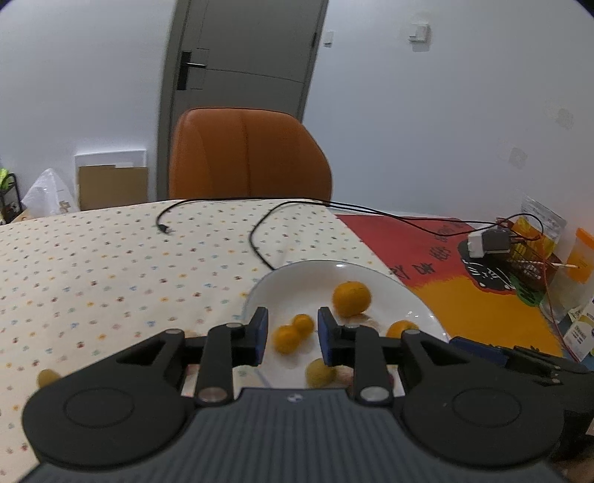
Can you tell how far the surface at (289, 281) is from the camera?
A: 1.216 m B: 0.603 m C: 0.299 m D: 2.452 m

C

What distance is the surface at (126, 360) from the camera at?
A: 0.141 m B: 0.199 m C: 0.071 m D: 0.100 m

C

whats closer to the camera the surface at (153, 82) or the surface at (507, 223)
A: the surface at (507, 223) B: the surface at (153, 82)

A

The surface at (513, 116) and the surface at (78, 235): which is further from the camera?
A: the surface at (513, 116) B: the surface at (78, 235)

A

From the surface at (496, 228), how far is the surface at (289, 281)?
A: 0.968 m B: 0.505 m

B

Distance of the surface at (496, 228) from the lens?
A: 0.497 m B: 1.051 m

A

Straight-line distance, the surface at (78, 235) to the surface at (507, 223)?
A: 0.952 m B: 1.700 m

A

